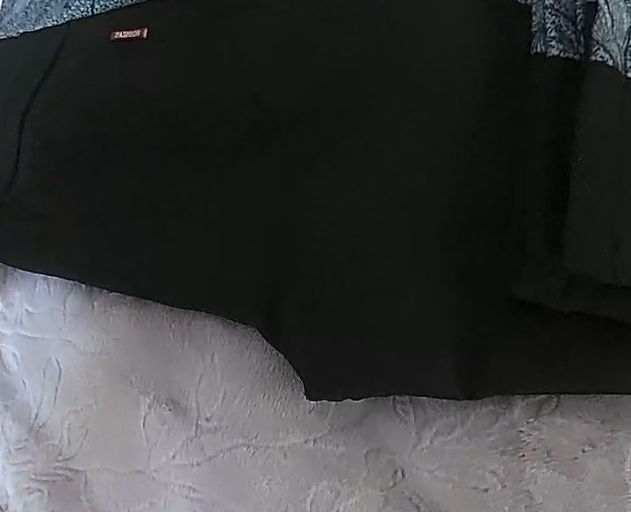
[request] what depth is the black pants at column 373, row 215 at
I need it in cm.
[reply] 19.0
[request] How far would I have to move to get from the spot at pixel column 596, row 387 to the black pants at column 373, row 215 in a straight line? I need it in cm.
[reply] 9.7
[request] Length of the straight line joining the spot at pixel column 70, row 477 and the spot at pixel column 16, row 353? I need it in cm.
[reply] 7.2
[request] Estimate depth: the spot at pixel column 571, row 218. I need it in cm.
[reply] 15.5
[request] In three-dimensional space, how far apart are the spot at pixel column 283, row 452 and the spot at pixel column 571, row 218? I need it in cm.
[reply] 13.1
